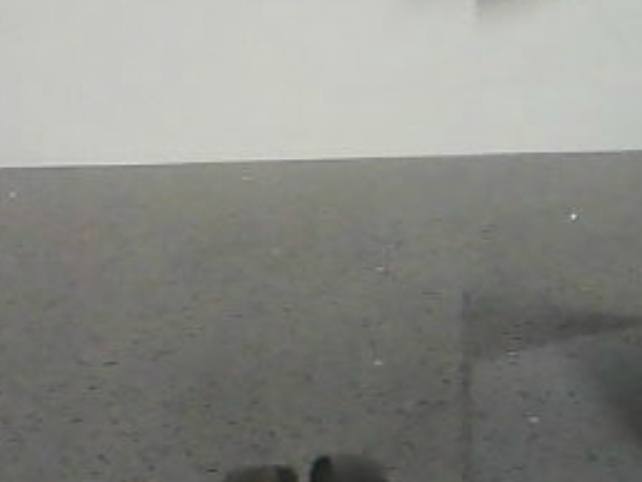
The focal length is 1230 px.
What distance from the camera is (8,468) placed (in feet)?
1.231

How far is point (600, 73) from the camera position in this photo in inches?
28.29

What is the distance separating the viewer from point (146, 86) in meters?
0.687

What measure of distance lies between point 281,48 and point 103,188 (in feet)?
0.424

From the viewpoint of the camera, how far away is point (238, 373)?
1.445 feet

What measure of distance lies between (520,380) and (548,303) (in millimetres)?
78

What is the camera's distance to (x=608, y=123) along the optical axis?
0.730 metres

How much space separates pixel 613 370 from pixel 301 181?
0.857 feet

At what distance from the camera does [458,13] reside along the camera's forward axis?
69.5cm

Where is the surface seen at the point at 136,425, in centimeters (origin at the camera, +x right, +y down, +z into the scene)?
(-6.1, 6.1, 40.3)

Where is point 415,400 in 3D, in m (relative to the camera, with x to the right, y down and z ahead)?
(0.033, 0.055, 0.423)

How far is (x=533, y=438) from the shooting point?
1.310 ft

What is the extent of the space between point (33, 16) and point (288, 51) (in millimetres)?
141

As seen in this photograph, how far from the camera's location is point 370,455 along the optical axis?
0.387 m

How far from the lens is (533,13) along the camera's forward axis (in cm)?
70.0

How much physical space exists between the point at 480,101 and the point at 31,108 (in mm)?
257

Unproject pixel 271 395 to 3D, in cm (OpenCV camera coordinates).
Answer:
(-1.7, 5.4, 42.5)
